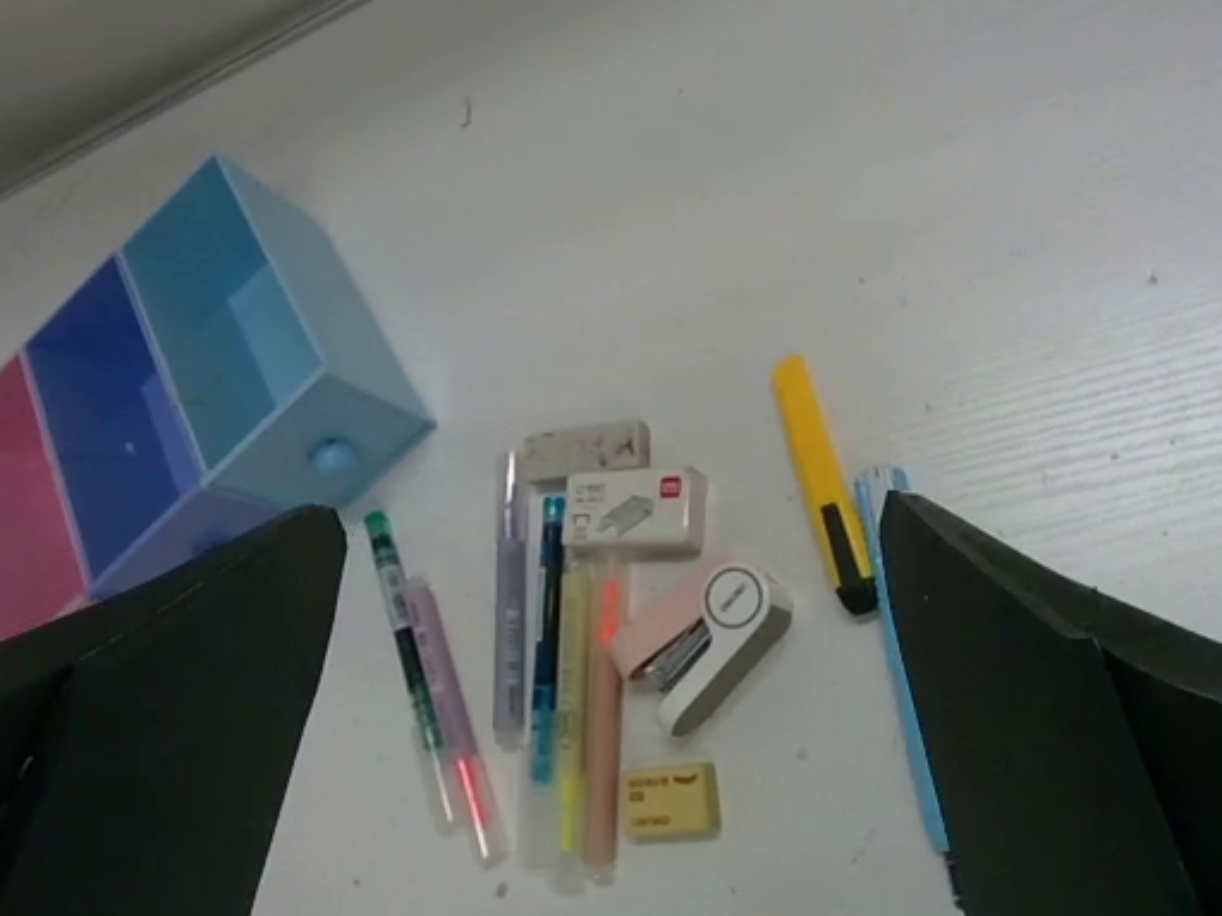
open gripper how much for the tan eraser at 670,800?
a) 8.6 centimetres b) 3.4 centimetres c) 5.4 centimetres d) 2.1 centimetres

b

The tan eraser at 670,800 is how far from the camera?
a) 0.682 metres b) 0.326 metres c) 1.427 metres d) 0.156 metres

b

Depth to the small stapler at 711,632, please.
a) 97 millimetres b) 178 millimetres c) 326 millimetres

c

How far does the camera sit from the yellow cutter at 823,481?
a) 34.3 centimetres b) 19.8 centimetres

a

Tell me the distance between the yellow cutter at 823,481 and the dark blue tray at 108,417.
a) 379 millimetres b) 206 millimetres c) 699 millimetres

a

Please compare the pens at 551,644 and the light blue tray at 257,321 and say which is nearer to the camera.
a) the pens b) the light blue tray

a

